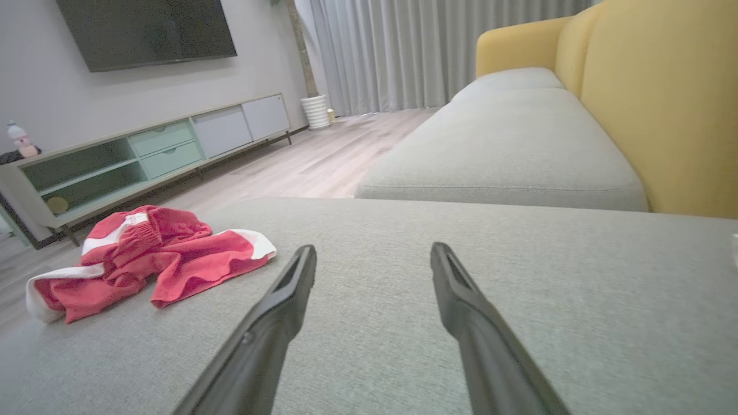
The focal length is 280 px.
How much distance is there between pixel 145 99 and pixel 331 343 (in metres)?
2.669

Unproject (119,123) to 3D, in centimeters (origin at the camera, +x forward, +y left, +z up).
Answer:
(191.5, 174.6, 74.7)

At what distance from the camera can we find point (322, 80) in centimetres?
385.3

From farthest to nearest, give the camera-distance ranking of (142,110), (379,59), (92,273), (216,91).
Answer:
1. (379,59)
2. (216,91)
3. (142,110)
4. (92,273)

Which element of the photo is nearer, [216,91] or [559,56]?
[559,56]

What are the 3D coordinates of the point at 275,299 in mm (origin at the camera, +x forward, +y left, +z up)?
(82, 27, -20)

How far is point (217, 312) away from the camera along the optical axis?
0.912ft

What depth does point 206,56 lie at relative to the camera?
7.675 feet

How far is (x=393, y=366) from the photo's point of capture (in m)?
0.192

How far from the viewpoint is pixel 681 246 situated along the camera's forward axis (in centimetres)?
24.4

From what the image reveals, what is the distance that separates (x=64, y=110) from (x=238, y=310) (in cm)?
238.8

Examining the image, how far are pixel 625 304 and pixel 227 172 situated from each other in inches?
105.48

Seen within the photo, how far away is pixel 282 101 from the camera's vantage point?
2770 mm

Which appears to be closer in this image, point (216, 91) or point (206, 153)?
point (206, 153)

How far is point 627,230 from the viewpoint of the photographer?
0.279 m

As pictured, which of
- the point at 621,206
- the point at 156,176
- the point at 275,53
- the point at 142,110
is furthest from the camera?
the point at 275,53

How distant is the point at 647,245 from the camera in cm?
25.1

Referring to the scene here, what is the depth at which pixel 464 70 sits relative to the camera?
328.6 centimetres

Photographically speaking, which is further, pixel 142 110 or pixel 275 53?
pixel 275 53

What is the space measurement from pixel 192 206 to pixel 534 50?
2779mm

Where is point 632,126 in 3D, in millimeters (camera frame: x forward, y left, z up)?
(596, -575, 227)

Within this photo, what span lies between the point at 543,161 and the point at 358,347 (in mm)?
511

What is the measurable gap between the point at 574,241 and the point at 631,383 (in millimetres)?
150
